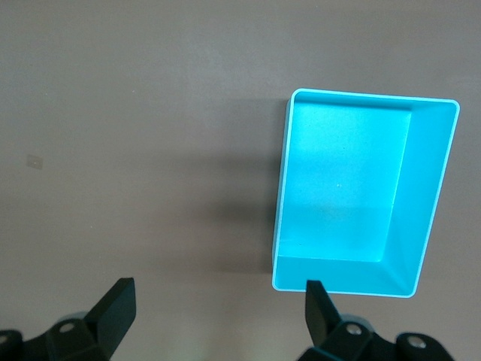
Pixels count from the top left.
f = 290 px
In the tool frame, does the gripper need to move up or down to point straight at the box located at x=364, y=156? up
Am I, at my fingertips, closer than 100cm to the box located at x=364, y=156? yes
